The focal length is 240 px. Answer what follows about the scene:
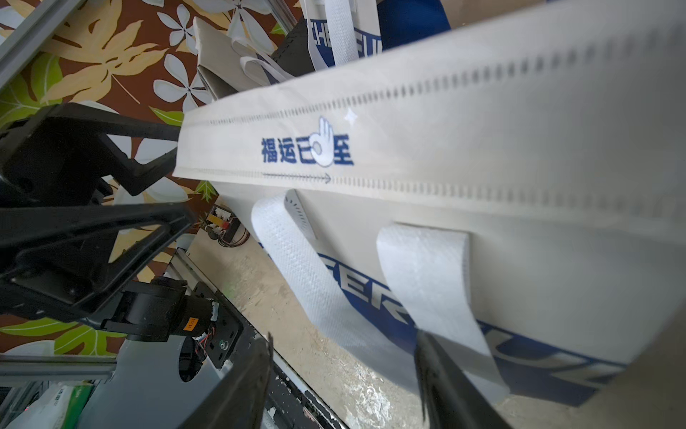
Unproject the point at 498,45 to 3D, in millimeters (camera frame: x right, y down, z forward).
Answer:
(30, -30, 45)

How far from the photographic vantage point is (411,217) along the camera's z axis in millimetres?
72

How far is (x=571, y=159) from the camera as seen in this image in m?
0.045

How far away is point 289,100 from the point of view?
0.084 meters

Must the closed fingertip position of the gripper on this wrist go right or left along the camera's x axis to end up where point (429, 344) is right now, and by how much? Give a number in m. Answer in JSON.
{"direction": "right", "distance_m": 0.031}

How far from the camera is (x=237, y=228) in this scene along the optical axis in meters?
0.557

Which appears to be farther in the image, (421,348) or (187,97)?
(187,97)

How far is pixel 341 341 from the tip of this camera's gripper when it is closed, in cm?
4.0

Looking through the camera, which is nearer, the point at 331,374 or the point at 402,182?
the point at 402,182

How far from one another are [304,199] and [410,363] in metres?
0.105

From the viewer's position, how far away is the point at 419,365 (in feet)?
0.289

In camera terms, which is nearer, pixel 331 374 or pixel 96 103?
pixel 331 374

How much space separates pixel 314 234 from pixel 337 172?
0.166 ft

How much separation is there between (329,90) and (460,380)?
0.086 meters

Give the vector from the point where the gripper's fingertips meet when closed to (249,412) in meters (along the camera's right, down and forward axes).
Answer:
(-0.030, 0.007, -0.020)

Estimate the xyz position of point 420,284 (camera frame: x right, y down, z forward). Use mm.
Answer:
(25, 20, 75)

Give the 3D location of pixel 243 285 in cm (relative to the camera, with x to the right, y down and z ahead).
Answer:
(-19.0, 13.0, 46.5)

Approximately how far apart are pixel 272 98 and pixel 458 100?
67 mm

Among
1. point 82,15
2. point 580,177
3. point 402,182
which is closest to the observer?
point 580,177

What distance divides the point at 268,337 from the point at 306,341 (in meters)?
0.072

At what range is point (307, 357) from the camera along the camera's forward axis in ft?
1.086

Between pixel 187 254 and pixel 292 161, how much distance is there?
0.684 meters

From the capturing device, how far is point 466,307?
7.2 centimetres

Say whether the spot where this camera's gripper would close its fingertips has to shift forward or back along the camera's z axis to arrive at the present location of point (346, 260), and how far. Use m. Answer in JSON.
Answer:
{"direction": "forward", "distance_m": 0.025}

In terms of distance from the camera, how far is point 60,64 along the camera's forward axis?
46.4 cm

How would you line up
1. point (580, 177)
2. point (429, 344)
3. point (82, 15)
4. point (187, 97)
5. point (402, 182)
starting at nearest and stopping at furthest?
point (580, 177), point (402, 182), point (429, 344), point (82, 15), point (187, 97)

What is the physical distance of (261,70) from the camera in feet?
0.848
